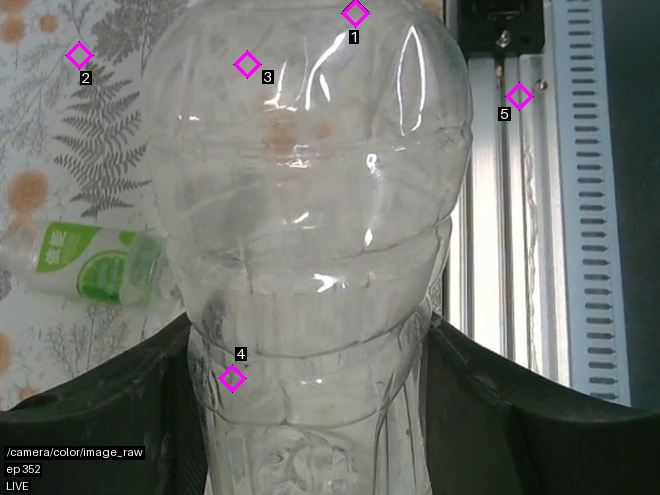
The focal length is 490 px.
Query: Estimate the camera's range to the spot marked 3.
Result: 0.073 m.
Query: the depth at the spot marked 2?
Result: 0.460 m.
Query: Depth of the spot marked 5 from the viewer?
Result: 0.415 m.
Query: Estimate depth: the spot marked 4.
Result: 0.086 m.
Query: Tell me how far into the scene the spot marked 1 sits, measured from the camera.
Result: 0.073 m.
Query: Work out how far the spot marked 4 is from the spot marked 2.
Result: 0.485 m.
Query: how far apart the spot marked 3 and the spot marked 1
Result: 0.018 m.
